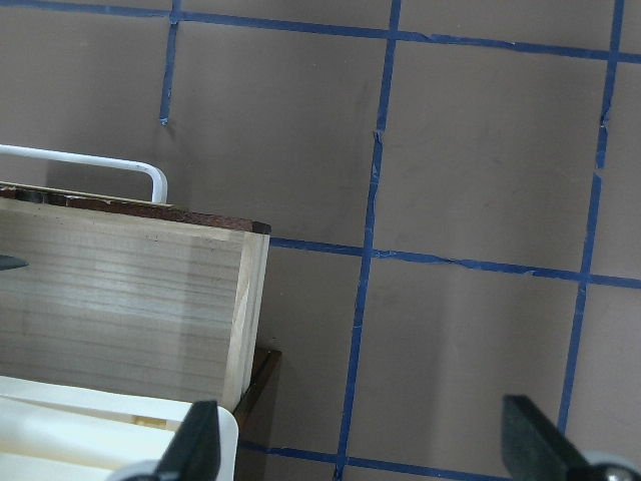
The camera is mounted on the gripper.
<question>In which lateral direction, left or right, does the white bar handle seen at [158, 194] sit relative to the gripper?</question>
<answer>Left.</answer>
<question>49 centimeters forward along the gripper axis — would that still leave it short of the white bar handle seen at [158, 194]?</question>
<answer>No.</answer>
<question>In the tool frame, where vertically is the white bar handle seen at [158, 194] compared with the gripper's line of pointing? Roughly is fine.</question>
<answer>It's 8 centimeters up.</answer>
